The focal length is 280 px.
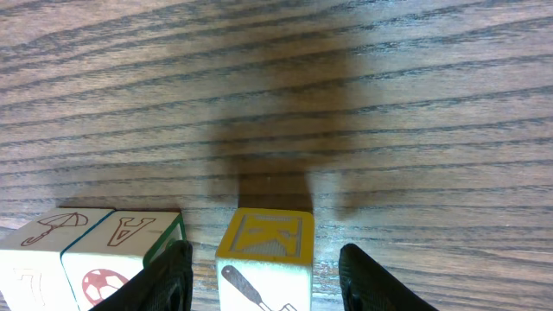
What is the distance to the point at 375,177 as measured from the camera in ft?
0.331

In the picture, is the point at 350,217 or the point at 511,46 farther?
the point at 350,217

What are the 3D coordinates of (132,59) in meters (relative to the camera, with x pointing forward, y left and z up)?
(0.098, 0.050, 0.033)

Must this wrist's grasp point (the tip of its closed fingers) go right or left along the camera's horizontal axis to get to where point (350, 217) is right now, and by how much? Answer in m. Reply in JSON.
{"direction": "right", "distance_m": 0.030}

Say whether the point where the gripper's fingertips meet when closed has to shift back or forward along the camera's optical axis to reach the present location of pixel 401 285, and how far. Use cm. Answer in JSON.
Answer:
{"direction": "back", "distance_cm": 2.8}

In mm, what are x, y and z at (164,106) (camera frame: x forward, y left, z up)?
(102, 40, 17)

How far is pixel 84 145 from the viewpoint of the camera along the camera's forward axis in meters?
0.113

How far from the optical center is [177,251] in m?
0.080

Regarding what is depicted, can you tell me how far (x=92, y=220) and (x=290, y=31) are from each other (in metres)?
0.105

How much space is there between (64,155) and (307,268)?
0.354 ft

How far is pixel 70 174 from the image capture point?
0.118m

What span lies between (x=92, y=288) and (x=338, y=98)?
0.353ft

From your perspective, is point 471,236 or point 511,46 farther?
point 471,236

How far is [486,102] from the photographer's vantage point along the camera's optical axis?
3.45 inches

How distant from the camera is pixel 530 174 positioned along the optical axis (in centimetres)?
9.3

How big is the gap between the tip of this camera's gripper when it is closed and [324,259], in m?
0.031

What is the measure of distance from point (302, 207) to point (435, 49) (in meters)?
0.069

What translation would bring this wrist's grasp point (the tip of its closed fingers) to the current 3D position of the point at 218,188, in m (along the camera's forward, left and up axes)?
(0.016, 0.022, 0.021)

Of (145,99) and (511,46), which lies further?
(145,99)

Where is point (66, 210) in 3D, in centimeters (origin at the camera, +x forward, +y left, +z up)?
(12.1, 9.1, -2.4)

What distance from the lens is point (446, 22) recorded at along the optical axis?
8.2 cm

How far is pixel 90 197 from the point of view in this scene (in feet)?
0.398

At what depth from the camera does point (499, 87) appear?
3.37 inches

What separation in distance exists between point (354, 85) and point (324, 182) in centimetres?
3.6

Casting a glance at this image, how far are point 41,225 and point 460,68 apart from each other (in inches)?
6.37
